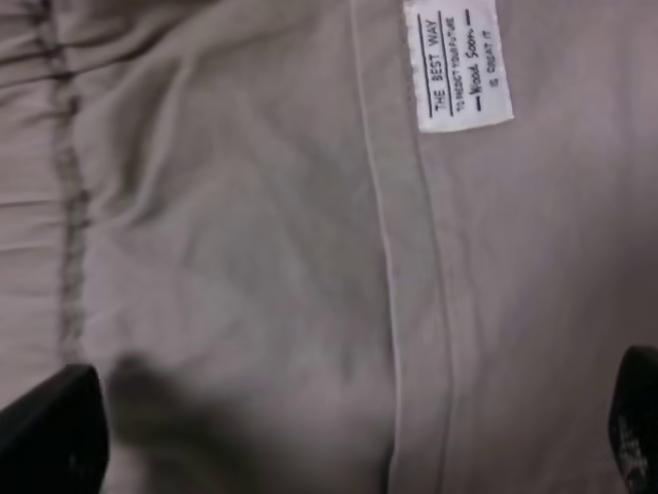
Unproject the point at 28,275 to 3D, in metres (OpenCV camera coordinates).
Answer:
(-0.063, 0.006, 0.133)

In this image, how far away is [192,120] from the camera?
0.471 feet

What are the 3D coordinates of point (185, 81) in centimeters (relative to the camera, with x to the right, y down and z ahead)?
(-3.2, -3.7, 14.3)

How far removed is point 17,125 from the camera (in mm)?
134

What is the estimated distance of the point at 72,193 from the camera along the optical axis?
136 millimetres

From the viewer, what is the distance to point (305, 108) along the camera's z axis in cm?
14.9

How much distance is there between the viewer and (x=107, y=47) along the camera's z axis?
137 millimetres

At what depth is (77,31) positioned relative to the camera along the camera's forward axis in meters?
0.134

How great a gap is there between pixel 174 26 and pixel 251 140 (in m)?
0.030

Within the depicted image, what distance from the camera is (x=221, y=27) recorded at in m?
0.144

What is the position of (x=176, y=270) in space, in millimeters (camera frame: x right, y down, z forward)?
(-34, 6, 140)

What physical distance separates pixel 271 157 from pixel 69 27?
0.165ft

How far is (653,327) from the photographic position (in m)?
0.156

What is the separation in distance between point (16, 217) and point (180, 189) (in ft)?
0.113

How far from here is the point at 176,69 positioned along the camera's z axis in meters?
0.142

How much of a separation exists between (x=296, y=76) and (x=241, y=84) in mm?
13
